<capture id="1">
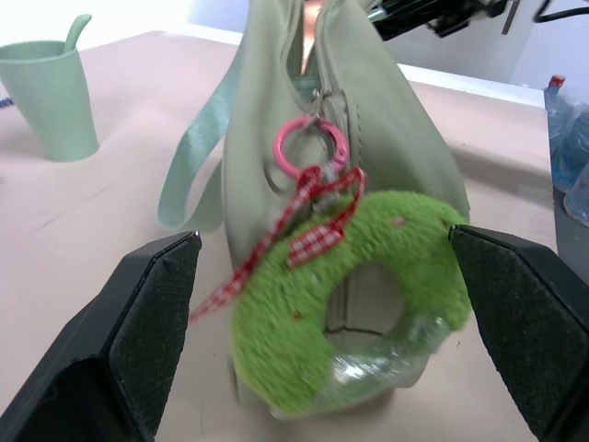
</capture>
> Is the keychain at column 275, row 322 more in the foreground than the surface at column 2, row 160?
Yes.
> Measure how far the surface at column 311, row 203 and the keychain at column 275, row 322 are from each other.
Roughly 1.5 inches.
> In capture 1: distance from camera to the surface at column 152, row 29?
Close to 31.2 inches.
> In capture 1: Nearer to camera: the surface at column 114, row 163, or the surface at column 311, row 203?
The surface at column 311, row 203 sits closer.
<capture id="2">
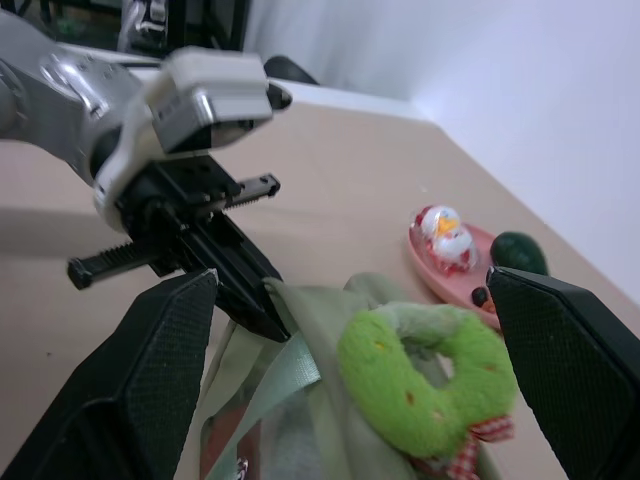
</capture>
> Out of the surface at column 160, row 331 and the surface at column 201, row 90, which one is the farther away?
It would be the surface at column 201, row 90.
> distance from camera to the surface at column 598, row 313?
Close to 2.8 inches.
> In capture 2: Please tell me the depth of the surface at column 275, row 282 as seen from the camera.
Its depth is about 7.0 inches.
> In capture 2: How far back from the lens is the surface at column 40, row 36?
It's 8.5 inches away.
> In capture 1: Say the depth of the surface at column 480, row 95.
23.2 inches from the camera.
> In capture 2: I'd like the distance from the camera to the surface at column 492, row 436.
Approximately 5.3 inches.
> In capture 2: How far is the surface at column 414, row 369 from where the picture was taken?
Around 6.2 inches.
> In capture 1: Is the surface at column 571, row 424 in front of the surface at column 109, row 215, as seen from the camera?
Yes.
